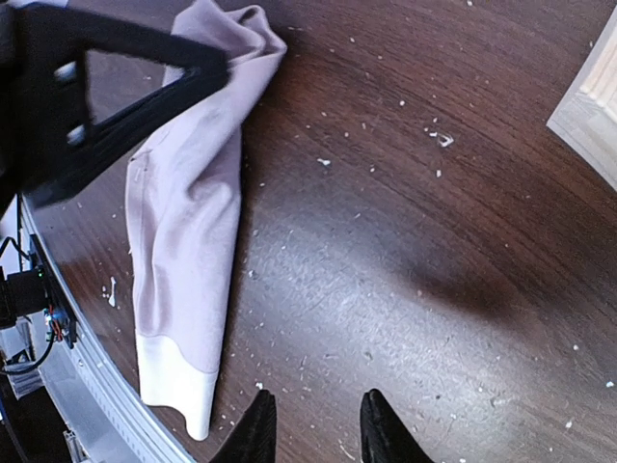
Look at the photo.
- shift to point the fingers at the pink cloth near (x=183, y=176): left by 2.5 inches, then up by 2.1 inches
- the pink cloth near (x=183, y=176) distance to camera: 5.7 inches
